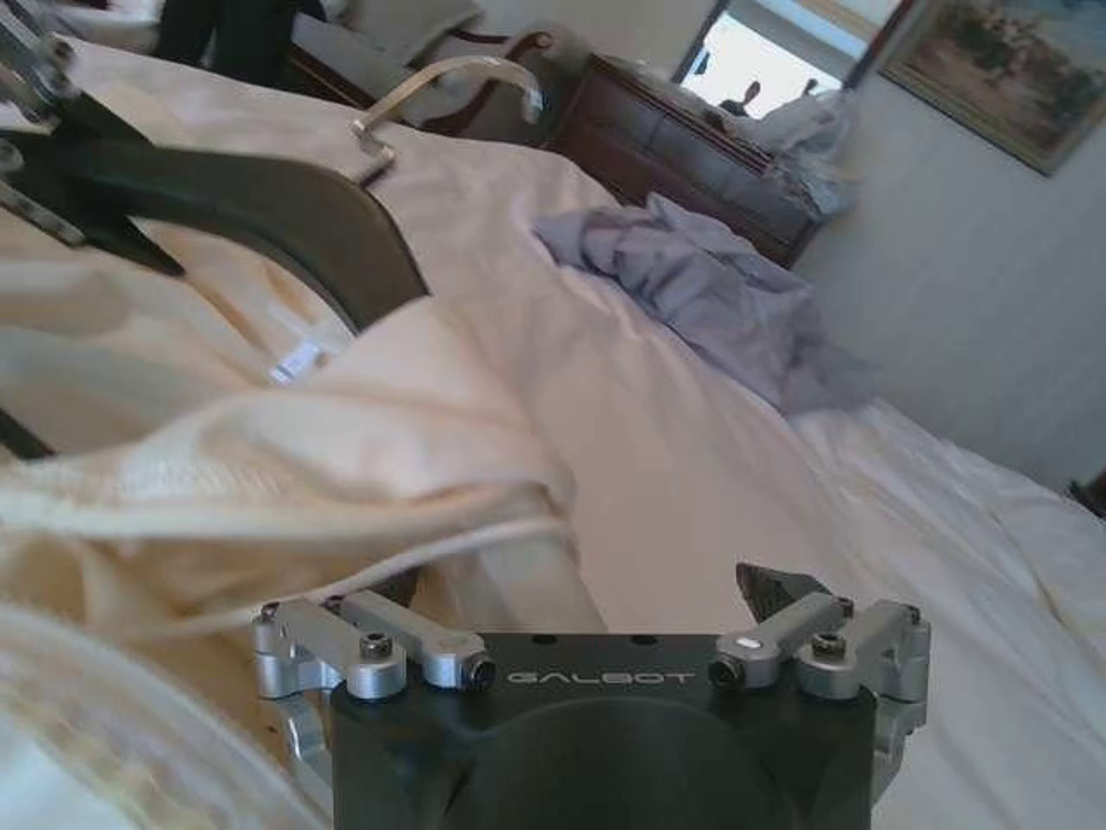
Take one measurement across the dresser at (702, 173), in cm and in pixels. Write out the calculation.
Real size ≈ 110.5 cm
Edges: (573, 103), (812, 233)
Apparent size = √((812 − 573)² + (233 − 103)²) = 272 px
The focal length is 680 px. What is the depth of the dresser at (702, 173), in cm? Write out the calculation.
Depth = focal length × real size ÷ apparent size = 680 × 110.5 ÷ 272 = 276.2 cm
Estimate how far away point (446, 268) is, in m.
0.570
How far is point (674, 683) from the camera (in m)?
0.117
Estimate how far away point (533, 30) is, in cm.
253.4
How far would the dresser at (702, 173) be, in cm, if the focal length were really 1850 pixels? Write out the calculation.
Depth = focal length × real size ÷ apparent size = 1850 × 110.5 ÷ 272 = 751.6 cm
